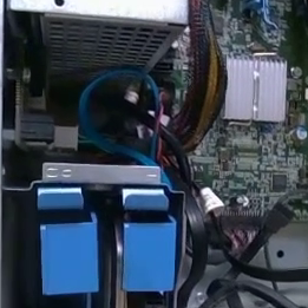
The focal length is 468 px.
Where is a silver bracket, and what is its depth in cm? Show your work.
Position in the image: (106, 170)
Edges: (43, 172), (159, 176)
Apparent size = √((159 − 43)² + (176 − 172)²) = 116 px
True size ≈ 4.3 cm
Depth = focal length × true size / apparent size = 468 × 4.3 / 116 = 17.3 cm
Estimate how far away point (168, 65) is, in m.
0.30
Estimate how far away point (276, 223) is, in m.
0.31
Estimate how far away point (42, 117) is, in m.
0.18
